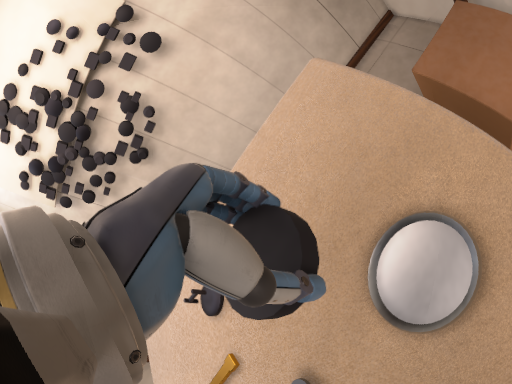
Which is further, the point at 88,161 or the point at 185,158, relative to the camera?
the point at 185,158

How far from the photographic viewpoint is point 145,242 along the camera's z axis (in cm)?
6.2

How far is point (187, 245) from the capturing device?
0.077 m

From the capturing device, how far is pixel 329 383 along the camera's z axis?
0.297m

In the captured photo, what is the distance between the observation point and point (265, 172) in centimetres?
61.0

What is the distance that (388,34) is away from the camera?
1.181m

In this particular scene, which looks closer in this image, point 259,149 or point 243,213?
point 243,213

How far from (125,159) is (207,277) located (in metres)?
1.409

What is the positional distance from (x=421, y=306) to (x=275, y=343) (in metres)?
0.296

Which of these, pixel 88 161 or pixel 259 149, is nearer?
pixel 259 149

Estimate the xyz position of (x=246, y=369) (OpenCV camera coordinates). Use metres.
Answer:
(-0.022, 0.411, 0.443)

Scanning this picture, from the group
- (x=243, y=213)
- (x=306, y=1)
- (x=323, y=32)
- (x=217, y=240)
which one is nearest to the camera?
(x=217, y=240)

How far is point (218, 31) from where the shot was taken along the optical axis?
1.005 meters

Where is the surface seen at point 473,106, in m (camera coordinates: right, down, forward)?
(0.721, -0.283, 0.514)

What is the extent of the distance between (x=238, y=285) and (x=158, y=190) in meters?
0.046

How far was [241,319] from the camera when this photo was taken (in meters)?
0.511

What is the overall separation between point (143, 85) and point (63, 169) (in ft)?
2.375

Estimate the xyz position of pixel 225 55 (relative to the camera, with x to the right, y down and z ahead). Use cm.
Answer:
(-16.1, -71.8, 110.0)

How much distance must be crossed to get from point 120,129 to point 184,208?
1.220m

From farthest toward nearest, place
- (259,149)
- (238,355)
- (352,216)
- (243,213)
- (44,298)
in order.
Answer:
(259,149), (238,355), (352,216), (243,213), (44,298)

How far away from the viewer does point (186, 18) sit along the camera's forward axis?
2.982 ft

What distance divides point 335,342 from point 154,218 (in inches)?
15.28

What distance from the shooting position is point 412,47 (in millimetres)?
1024
